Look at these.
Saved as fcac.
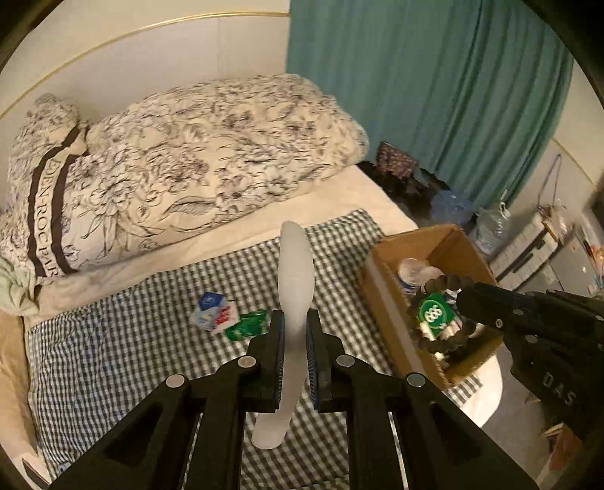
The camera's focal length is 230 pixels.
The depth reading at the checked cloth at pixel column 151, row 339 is 388 mm.
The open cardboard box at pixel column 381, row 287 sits 374 mm from the camera.
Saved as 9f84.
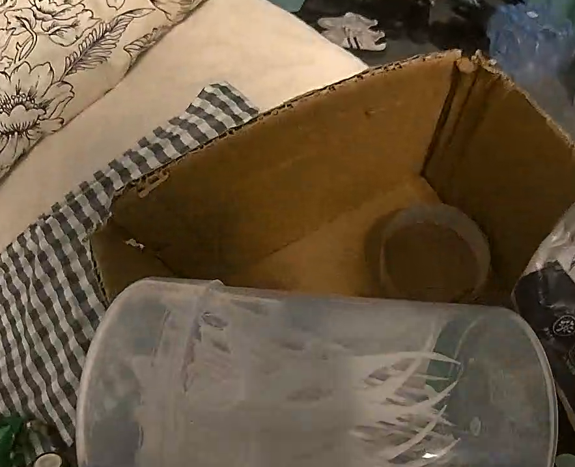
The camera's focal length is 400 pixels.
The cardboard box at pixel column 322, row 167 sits 239 mm from the camera.
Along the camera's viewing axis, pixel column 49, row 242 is 330 mm out.
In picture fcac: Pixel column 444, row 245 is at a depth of 454 mm.
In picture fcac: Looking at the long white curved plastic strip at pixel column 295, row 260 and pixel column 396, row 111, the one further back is pixel column 396, row 111.
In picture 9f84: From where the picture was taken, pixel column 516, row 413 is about 68 mm away.
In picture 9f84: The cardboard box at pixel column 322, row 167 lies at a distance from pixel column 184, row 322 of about 174 mm.
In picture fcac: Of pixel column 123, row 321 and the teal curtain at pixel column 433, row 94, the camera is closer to pixel column 123, row 321.
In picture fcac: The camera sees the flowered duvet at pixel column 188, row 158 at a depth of 472 mm.
